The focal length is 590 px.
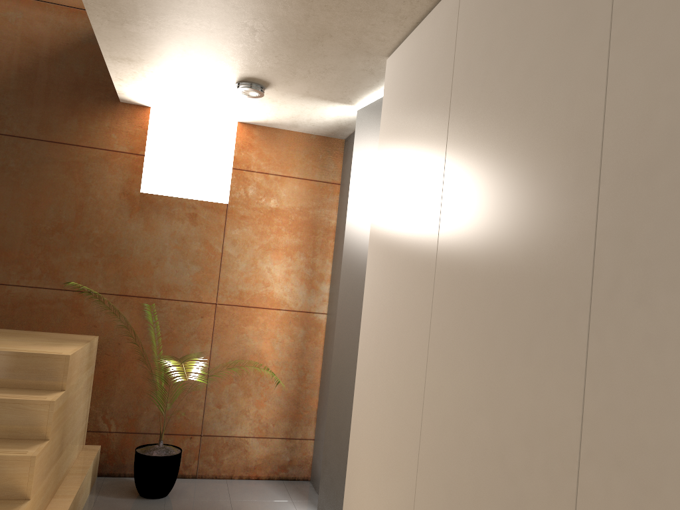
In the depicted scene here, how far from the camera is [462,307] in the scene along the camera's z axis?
5.80 feet

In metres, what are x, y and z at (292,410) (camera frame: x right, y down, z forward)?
(-0.34, 1.13, 4.26)

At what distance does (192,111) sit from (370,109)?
4.49 feet

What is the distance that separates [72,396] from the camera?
320 centimetres

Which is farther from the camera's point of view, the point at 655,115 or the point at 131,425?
the point at 131,425

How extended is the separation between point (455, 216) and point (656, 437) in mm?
996

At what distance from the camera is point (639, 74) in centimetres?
115

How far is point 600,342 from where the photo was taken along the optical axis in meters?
1.17

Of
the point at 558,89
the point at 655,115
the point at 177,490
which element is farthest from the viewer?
the point at 177,490

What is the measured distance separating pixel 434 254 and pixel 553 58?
77cm

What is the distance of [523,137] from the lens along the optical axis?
1.54 meters

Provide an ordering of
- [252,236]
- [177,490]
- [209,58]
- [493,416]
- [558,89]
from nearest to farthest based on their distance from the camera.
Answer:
[558,89] < [493,416] < [209,58] < [177,490] < [252,236]

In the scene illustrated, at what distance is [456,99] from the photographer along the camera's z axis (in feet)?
6.50

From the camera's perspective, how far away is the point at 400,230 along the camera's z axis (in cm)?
237

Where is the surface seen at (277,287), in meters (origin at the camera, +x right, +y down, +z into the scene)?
(-0.45, 0.24, 4.27)

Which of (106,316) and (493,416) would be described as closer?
(493,416)

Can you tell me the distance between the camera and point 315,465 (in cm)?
415

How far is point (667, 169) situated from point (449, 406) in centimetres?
98

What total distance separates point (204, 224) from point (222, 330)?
2.49ft

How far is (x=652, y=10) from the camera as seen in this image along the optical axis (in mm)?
1136

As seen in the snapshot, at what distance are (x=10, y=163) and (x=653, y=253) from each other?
3.94 metres

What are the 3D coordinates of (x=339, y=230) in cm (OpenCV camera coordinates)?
(-1, -18, 428)

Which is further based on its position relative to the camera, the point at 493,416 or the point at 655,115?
the point at 493,416
